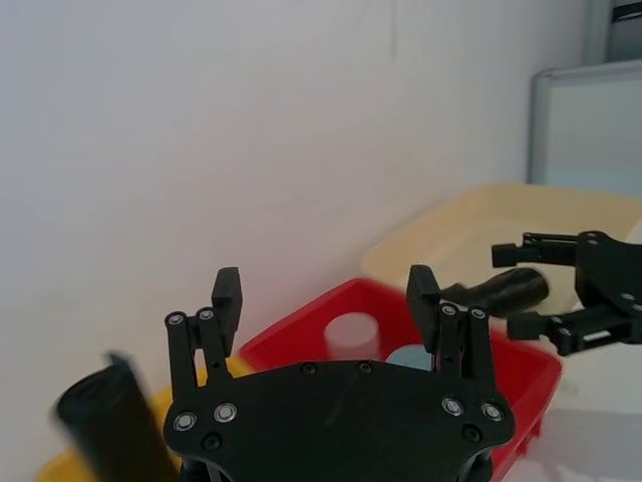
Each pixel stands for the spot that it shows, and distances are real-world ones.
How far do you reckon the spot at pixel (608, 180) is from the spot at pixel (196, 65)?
approx 0.856 m
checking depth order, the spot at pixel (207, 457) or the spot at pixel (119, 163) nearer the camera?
That's the spot at pixel (207, 457).
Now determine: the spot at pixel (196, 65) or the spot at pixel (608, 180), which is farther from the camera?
The spot at pixel (608, 180) is further.
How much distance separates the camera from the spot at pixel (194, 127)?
It's 0.400 m away.
